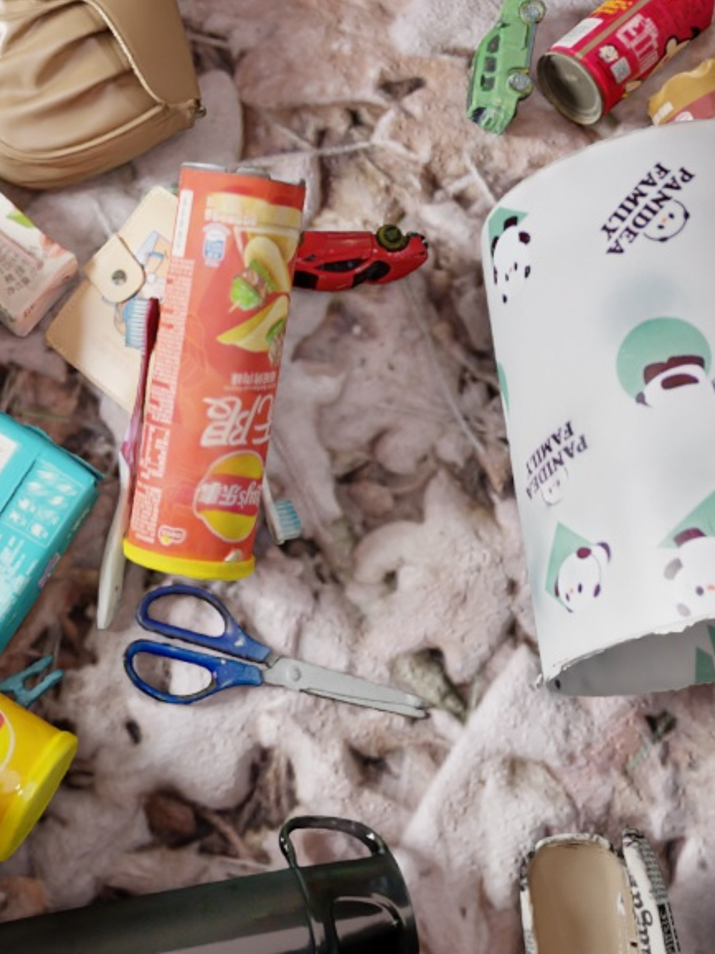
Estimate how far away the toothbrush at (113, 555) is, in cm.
84.0
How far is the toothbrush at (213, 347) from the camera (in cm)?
87.3
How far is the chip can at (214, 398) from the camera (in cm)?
81.1
